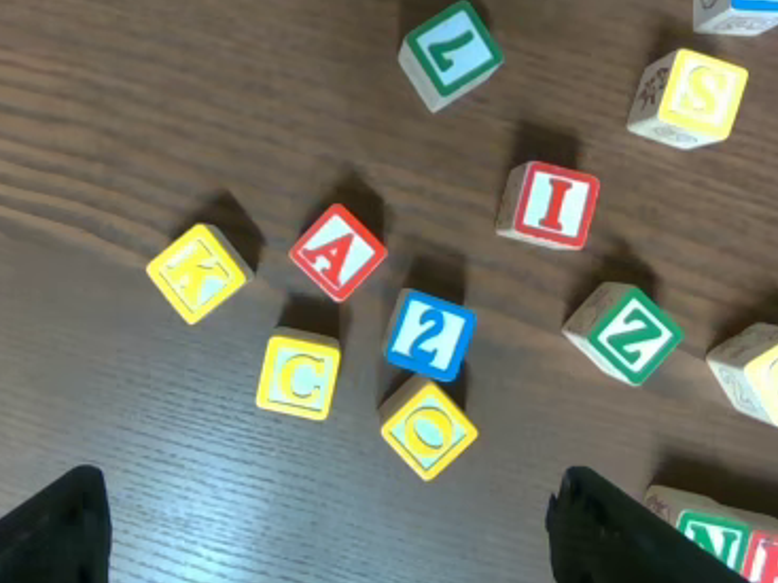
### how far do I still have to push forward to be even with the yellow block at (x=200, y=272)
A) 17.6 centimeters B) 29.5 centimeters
A) 17.6 centimeters

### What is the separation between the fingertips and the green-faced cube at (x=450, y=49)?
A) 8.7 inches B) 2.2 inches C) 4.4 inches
A) 8.7 inches

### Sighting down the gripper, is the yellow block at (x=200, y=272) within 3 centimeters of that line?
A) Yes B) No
B) No

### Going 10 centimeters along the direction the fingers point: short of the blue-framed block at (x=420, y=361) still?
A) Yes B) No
A) Yes

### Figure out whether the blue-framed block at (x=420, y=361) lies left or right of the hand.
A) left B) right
B) right

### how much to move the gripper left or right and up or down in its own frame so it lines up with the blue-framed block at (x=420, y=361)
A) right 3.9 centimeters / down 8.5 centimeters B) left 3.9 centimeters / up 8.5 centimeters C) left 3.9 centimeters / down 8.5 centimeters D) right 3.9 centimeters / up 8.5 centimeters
A) right 3.9 centimeters / down 8.5 centimeters

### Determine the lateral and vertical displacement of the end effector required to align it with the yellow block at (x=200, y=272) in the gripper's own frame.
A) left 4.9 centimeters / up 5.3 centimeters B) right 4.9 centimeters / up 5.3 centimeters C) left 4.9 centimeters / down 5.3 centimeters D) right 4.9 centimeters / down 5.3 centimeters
C) left 4.9 centimeters / down 5.3 centimeters

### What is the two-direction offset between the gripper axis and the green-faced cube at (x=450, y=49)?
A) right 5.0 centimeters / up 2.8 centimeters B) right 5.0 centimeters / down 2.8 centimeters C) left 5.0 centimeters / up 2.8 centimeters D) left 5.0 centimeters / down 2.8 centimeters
A) right 5.0 centimeters / up 2.8 centimeters

